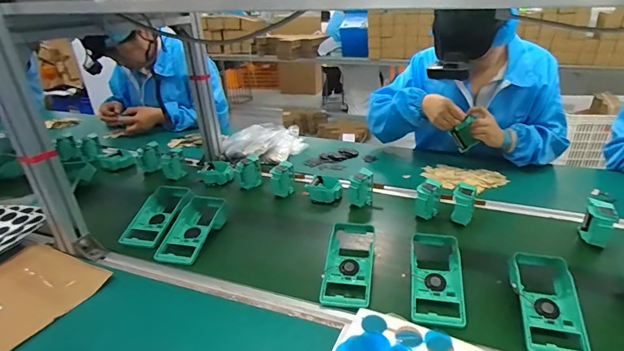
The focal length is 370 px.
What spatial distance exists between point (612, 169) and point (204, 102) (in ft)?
3.89

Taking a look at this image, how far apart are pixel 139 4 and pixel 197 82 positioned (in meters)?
0.50

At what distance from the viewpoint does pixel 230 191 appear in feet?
3.39

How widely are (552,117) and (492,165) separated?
20.7cm

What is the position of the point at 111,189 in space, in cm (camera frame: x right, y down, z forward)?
(-58.8, 4.2, 113.1)

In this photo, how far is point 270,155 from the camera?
45.14 inches

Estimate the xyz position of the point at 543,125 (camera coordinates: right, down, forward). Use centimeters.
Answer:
(66.8, -14.2, 103.7)

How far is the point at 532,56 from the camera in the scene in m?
1.00

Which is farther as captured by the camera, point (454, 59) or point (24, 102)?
point (454, 59)

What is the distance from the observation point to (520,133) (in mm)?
1004

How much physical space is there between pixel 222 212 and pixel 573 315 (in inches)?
26.24

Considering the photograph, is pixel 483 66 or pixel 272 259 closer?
pixel 272 259

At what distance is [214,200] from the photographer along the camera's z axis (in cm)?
87.0

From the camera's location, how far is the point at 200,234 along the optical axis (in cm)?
77.7

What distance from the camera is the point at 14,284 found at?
2.280 ft

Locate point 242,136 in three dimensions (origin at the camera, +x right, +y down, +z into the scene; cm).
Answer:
(-21.4, -11.8, 117.4)

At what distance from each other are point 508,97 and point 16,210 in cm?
124.7

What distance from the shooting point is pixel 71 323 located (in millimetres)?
620

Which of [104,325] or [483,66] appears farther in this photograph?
[483,66]

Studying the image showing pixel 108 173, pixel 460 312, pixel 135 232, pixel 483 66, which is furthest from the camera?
pixel 108 173

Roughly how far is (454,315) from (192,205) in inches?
23.44

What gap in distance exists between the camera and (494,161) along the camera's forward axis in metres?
1.08

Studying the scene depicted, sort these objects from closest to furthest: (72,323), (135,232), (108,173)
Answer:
(72,323)
(135,232)
(108,173)
